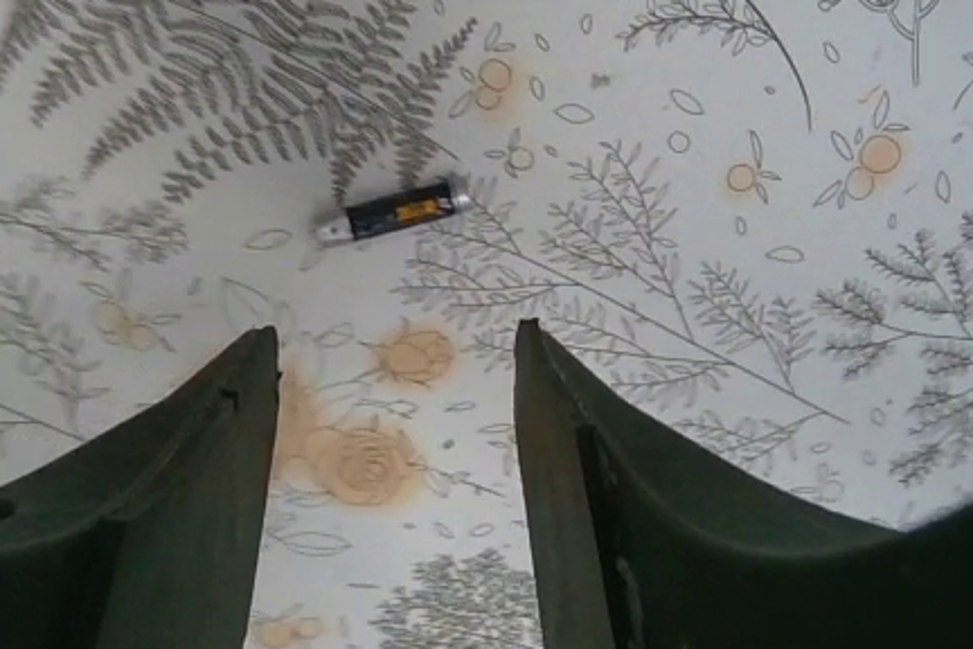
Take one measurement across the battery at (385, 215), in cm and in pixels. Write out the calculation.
Real span: about 4.2 cm
Opposite edges: (316, 236), (465, 192)
Span in pixels = sqrt((465 - 316)^2 + (236 - 192)^2) = 155 px
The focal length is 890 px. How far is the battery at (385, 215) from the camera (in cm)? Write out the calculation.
Distance = focal length * real span / span in pixels = 890 * 4.2 / 155 = 24.1 cm
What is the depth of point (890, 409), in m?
0.283
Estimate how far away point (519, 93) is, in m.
0.238
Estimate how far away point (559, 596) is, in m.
0.105
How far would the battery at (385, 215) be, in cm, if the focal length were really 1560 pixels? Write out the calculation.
Distance = focal length * real span / span in pixels = 1560 * 4.2 / 155 = 42.3 cm
